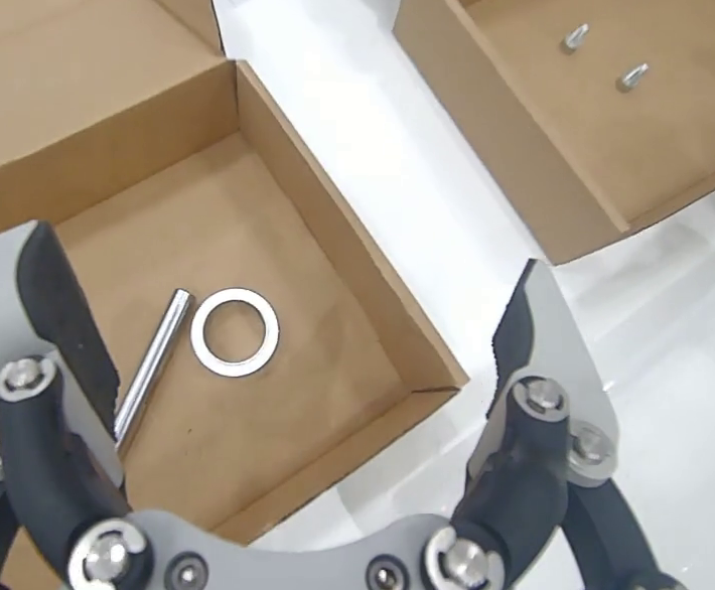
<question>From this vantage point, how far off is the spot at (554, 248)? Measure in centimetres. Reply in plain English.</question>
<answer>The distance from the camera to the spot at (554, 248) is 32.3 cm.</answer>
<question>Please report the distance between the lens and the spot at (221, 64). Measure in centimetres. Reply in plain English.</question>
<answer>The spot at (221, 64) appears at a camera distance of 25.3 cm.</answer>
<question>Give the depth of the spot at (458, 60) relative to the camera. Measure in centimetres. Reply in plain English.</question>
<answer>Looking through the camera, the spot at (458, 60) is about 30.9 cm away.</answer>
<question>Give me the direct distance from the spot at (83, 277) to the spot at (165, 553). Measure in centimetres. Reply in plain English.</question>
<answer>Straight-line distance, the spot at (83, 277) to the spot at (165, 553): 25.9 cm.</answer>
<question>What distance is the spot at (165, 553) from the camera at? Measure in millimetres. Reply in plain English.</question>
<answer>The distance from the camera to the spot at (165, 553) is 62 mm.</answer>
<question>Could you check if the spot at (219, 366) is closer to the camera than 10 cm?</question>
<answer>No.</answer>
